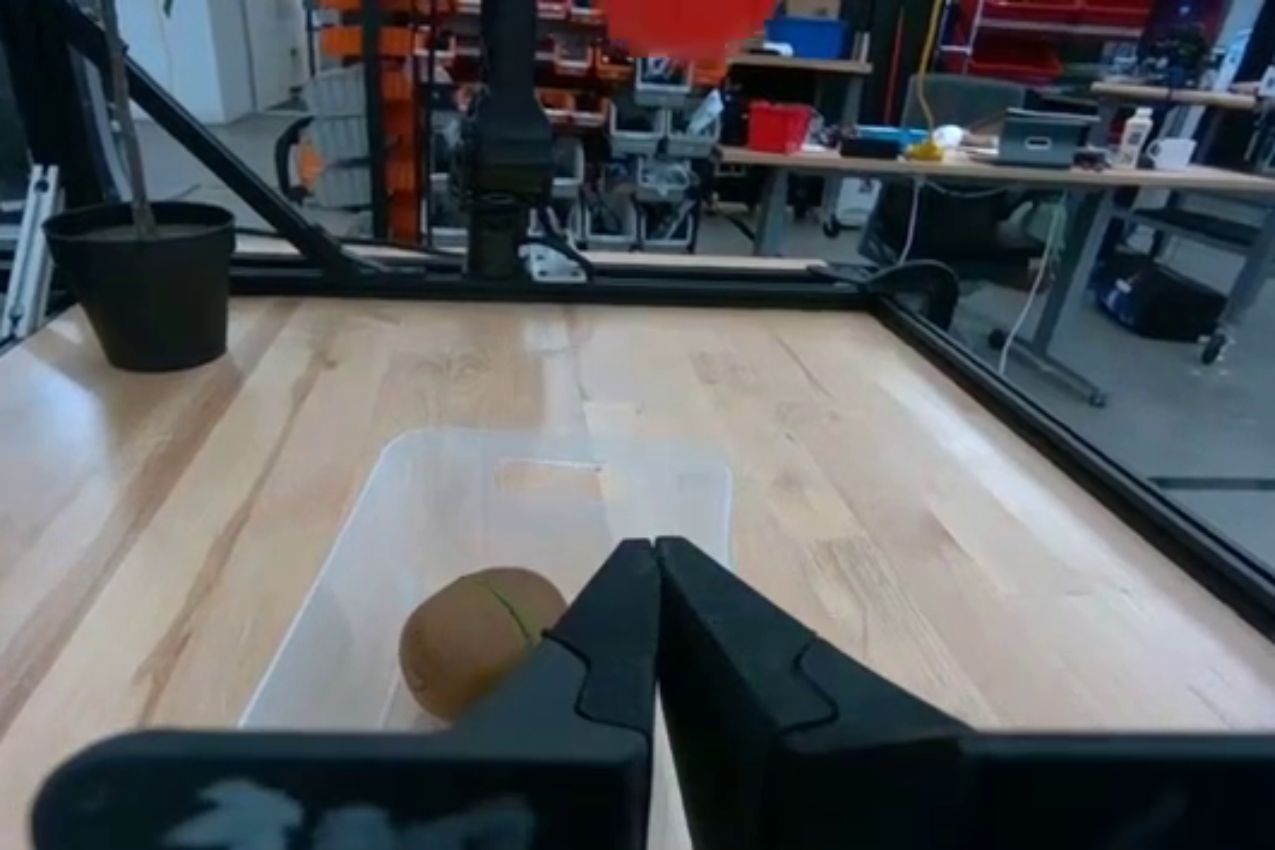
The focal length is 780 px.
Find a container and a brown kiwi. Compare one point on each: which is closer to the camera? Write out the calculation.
Container: at (815, 37), depth ~ 349.2 cm
Brown kiwi: at (471, 627), depth ~ 27.6 cm
Compare the depths: 27.6 < 349.2
Closer: brown kiwi
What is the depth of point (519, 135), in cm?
65.9
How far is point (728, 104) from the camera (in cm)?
219.8
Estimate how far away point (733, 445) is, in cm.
50.4
